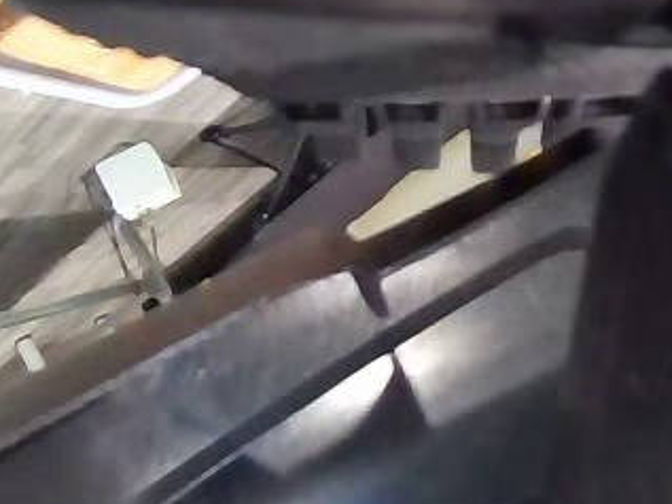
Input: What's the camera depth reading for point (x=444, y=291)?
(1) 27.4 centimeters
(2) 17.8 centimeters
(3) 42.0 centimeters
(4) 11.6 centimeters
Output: 4
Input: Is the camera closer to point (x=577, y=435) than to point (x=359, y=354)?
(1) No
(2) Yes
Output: 2
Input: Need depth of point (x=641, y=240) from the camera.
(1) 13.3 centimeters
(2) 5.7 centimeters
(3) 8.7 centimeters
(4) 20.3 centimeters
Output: 2
